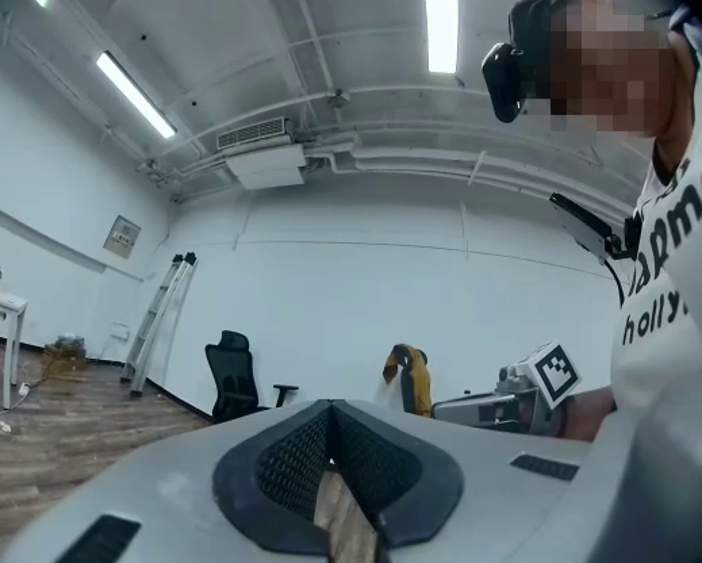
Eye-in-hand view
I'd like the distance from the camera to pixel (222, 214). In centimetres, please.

It's 267.1 centimetres away.

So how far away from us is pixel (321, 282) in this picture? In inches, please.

78.5 inches or so.

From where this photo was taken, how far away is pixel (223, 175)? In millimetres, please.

Around 2534 millimetres.

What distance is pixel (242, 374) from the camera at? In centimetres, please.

Somewhere near 155.7 centimetres.

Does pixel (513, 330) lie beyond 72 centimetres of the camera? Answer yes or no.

yes

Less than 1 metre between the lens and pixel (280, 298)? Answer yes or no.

no

